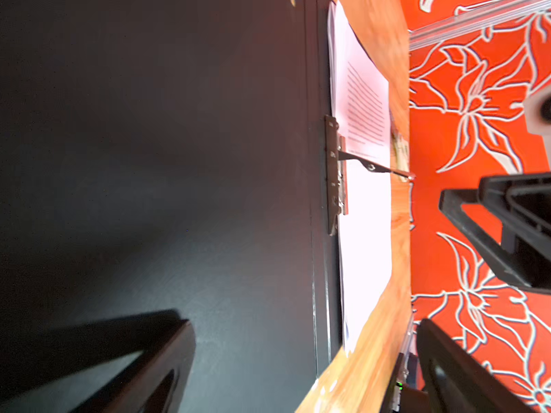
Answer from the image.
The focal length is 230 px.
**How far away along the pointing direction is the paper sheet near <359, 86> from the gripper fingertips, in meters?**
The paper sheet near <359, 86> lies ahead of the gripper tips, along the gripper axis, by 0.23 m.

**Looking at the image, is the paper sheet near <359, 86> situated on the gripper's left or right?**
From the hand's current position, the paper sheet near <359, 86> is to the right.

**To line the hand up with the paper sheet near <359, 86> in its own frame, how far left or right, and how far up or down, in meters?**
Aligning the claw with the paper sheet near <359, 86> in gripper coordinates takes 0.07 m to the right and 0.08 m up.

